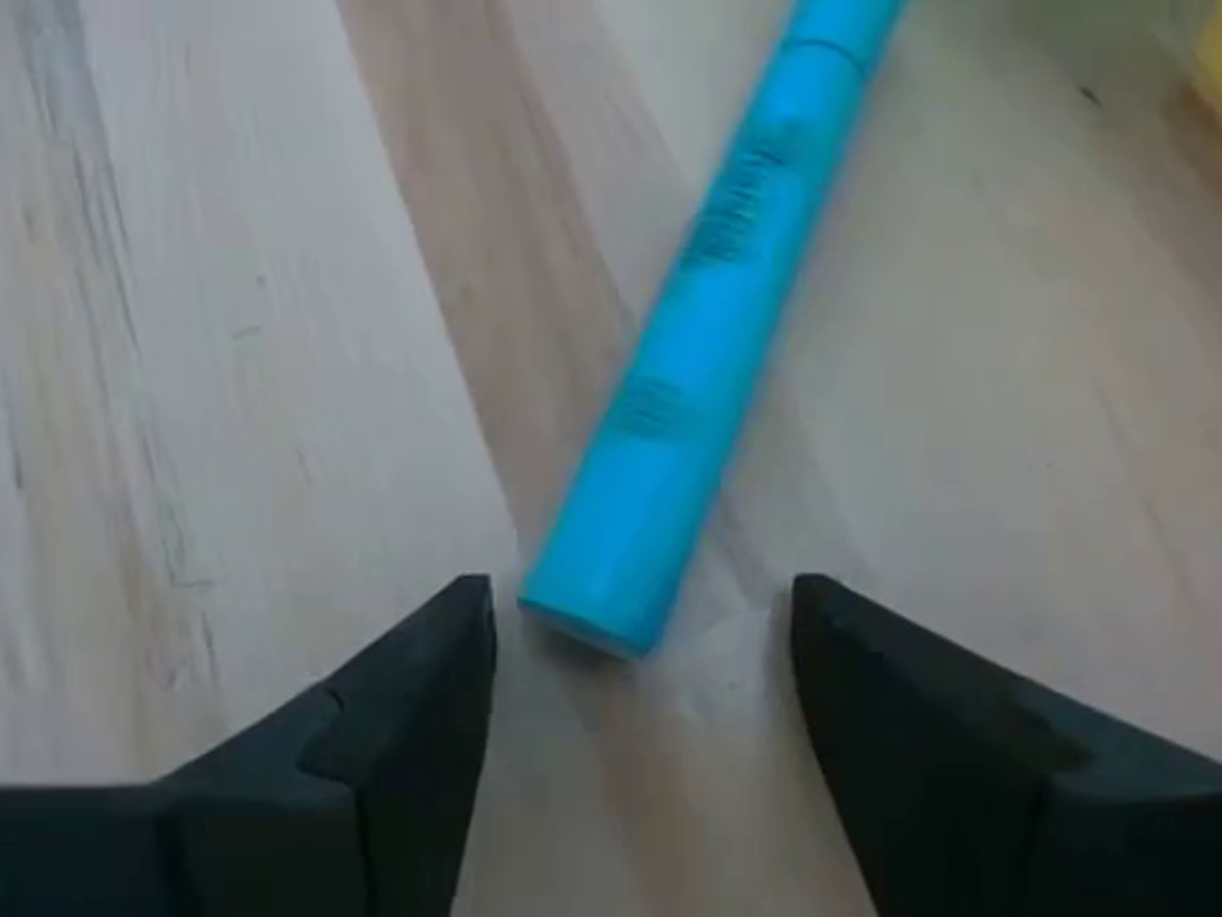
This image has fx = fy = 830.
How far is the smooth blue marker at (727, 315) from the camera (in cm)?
9.9
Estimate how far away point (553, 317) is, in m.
0.110
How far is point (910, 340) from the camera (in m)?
0.108
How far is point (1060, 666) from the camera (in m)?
0.096
